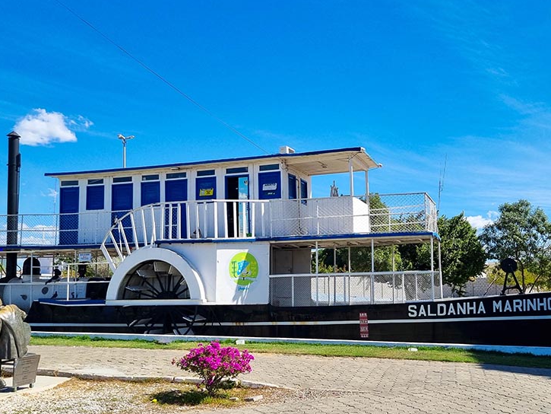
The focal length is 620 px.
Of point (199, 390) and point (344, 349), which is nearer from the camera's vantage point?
point (199, 390)

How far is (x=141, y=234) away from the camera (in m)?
20.2

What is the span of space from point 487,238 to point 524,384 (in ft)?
116

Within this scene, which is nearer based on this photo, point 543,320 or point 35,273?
point 543,320

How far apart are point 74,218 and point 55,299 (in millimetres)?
2960

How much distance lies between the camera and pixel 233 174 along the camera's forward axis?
65.3 feet

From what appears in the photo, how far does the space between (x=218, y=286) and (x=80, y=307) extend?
4634 millimetres

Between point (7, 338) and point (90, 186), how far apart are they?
12.8 m

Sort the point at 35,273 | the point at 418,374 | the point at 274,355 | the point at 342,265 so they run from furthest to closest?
the point at 342,265 > the point at 35,273 > the point at 274,355 > the point at 418,374

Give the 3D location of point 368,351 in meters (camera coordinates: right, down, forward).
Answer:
(2.10, 3.29, 14.12)

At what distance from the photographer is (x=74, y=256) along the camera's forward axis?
2218 centimetres

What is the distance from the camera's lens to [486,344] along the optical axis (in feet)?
50.0

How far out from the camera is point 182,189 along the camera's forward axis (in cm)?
2051

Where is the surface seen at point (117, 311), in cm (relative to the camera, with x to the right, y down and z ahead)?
(-472, 312, 1831)

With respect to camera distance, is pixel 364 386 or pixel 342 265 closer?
pixel 364 386

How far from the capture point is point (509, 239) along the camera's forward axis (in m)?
42.9

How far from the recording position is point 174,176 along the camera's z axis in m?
20.6

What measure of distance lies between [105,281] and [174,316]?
388cm

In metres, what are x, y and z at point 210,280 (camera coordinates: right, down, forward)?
(-1.85, 2.08, 17.50)

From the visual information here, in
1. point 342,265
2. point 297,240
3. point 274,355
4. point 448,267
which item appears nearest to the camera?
point 274,355

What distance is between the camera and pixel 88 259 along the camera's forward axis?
68.6 feet

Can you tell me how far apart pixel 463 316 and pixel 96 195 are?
12.8m

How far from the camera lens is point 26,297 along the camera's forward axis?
823 inches
